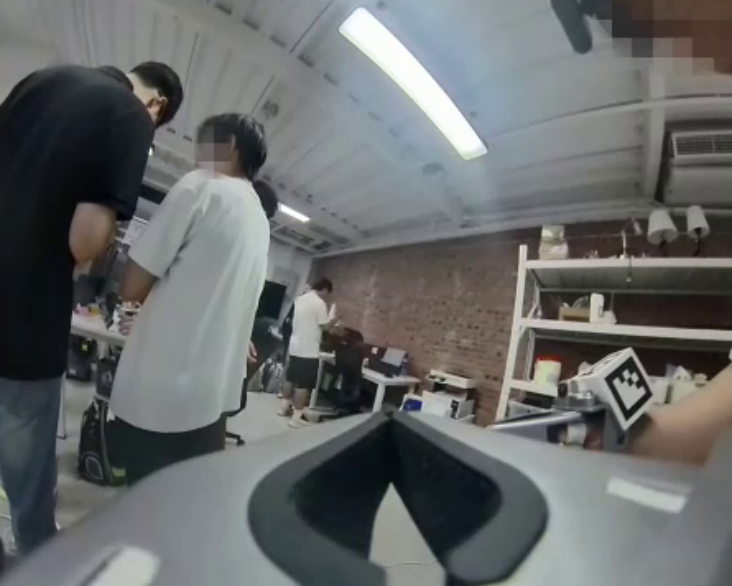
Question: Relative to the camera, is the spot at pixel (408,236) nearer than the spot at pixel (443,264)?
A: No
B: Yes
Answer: A: No

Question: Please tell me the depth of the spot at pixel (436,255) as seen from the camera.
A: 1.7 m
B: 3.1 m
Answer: B: 3.1 m

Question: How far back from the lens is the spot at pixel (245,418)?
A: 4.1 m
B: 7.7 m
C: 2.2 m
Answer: C: 2.2 m

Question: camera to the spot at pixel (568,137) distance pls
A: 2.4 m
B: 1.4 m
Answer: B: 1.4 m

